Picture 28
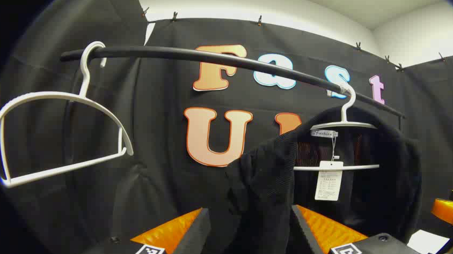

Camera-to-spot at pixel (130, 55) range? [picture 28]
approximately 198 mm
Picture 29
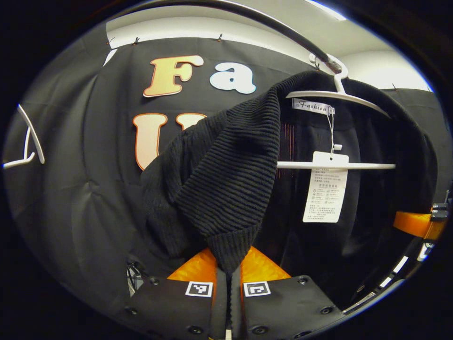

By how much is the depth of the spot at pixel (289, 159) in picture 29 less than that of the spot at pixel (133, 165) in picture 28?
617 mm
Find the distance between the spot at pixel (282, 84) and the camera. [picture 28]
approximately 882 mm
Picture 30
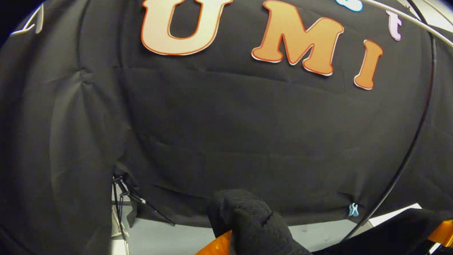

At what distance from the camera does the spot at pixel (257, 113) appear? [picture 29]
approximately 114 mm
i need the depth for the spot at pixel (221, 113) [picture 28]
approximately 883 mm
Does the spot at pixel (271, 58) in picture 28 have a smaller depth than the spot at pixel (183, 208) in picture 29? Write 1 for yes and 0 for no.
0
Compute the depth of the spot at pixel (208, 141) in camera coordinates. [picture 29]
approximately 135 mm
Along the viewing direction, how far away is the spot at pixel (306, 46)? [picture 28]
approximately 917 mm
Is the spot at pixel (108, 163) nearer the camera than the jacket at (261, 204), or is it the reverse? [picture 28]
the jacket at (261, 204)
